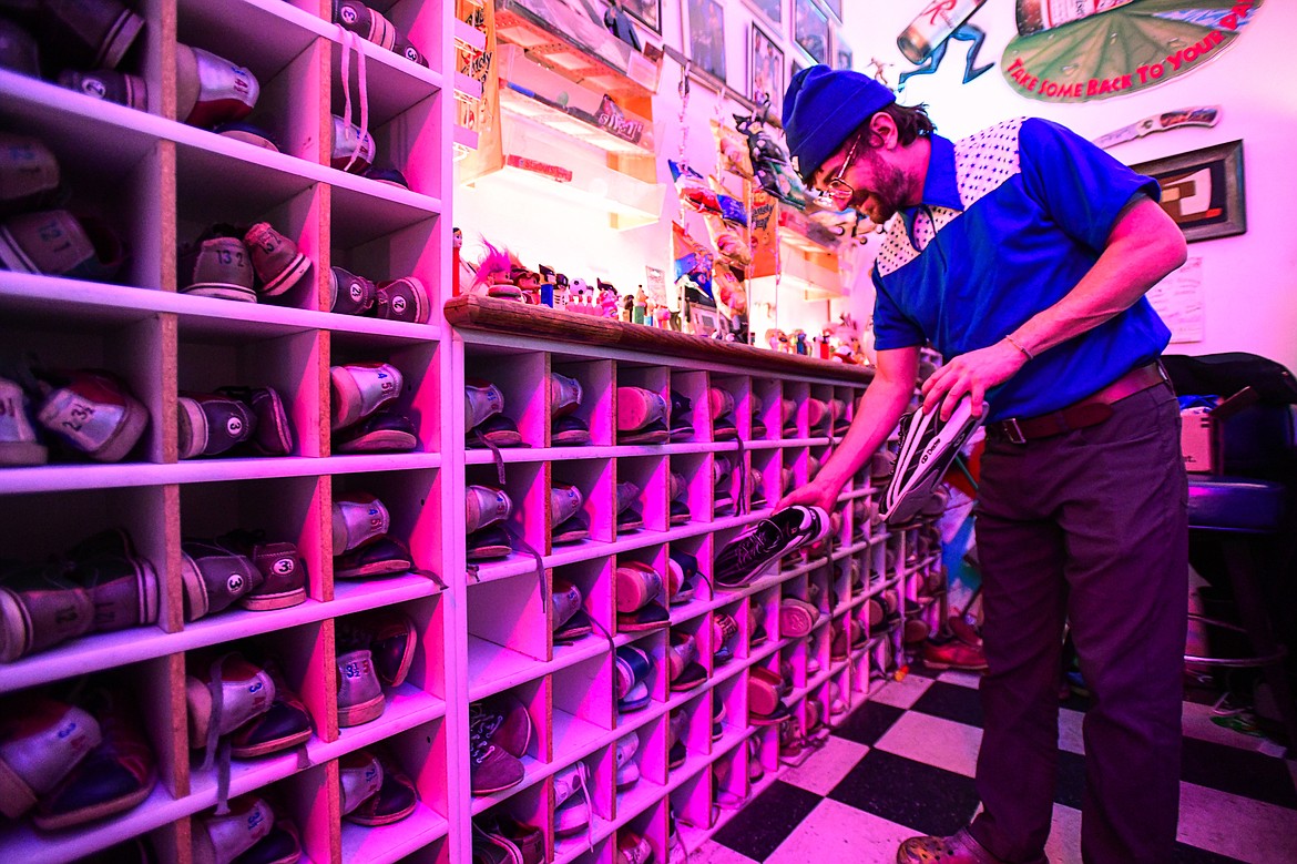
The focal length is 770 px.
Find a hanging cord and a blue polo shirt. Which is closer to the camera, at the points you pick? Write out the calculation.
Hanging cord: pixel (346, 92), depth ≈ 102.8 cm
Blue polo shirt: pixel (1013, 258), depth ≈ 124.5 cm
Depths: 102.8 < 124.5
Closer: hanging cord
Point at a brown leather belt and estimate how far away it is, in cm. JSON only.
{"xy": [1081, 409], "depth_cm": 121.8}
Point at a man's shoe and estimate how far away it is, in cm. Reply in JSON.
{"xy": [950, 851], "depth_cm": 143.6}
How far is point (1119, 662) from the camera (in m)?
1.169
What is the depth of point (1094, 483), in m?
1.205
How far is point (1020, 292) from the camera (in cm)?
125.8
